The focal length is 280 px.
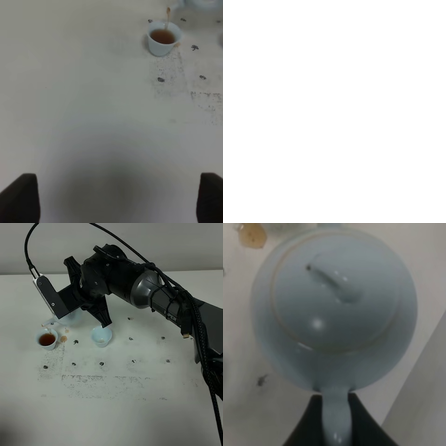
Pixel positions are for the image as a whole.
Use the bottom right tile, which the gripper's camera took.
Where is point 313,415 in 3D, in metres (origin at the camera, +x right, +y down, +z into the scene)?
(-0.007, 0.027, 0.094)

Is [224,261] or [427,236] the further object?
[427,236]

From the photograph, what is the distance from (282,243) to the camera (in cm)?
20.8

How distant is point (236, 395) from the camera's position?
0.227 m

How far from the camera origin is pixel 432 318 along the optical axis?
0.361 metres

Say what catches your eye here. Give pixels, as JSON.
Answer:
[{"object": "blue porcelain teapot", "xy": [333, 302]}]

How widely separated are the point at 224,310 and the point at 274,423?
0.392 ft

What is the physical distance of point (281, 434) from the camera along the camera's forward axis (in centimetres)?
27.1

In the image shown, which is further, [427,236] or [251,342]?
[427,236]

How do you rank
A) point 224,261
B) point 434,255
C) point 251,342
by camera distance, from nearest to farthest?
point 224,261, point 251,342, point 434,255

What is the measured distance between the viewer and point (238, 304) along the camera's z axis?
0.204 m

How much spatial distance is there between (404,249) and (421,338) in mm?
123

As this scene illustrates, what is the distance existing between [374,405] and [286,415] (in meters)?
0.126

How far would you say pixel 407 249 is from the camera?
293 mm

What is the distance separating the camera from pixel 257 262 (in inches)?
7.95

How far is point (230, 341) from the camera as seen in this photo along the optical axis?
0.687ft

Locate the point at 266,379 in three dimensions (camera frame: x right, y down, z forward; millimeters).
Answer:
(-58, 38, 240)
